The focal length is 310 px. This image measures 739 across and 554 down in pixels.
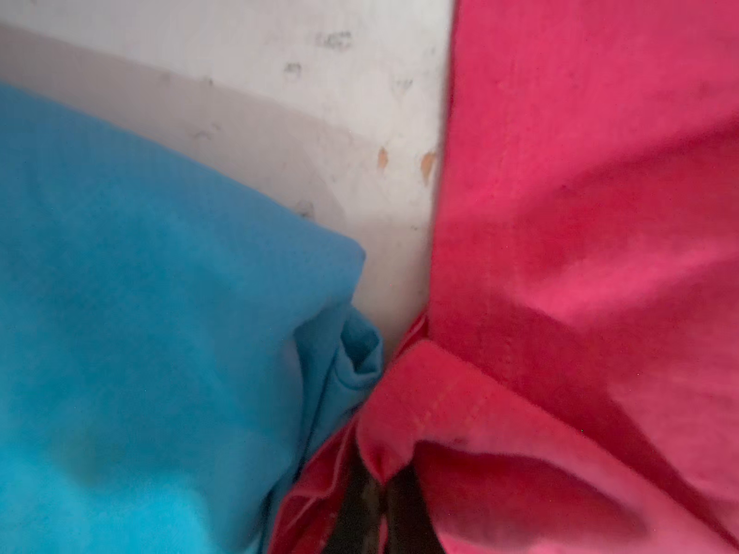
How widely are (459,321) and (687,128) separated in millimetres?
65

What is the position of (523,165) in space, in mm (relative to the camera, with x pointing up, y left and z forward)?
(25, -37, 74)

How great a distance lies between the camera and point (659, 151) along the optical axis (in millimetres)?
68

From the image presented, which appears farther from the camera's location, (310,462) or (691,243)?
(310,462)

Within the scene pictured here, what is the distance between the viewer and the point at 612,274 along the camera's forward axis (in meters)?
0.07

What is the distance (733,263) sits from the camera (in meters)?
0.07

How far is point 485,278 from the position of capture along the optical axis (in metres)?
0.08

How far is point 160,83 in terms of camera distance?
7.1cm

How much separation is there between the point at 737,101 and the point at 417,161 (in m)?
0.07

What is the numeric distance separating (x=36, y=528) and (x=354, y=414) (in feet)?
0.27

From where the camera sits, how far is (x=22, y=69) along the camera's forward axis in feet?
0.22

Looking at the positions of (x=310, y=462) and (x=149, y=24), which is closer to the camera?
(x=149, y=24)

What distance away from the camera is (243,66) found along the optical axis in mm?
71

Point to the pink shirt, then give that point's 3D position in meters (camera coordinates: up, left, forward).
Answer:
[606,230], at (0.010, -0.055, 0.070)

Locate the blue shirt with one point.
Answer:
(101, 297)

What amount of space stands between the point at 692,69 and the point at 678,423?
0.07 meters

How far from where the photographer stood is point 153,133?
2.92 inches

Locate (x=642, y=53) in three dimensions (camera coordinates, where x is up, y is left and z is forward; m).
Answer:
(0.045, -0.059, 0.064)
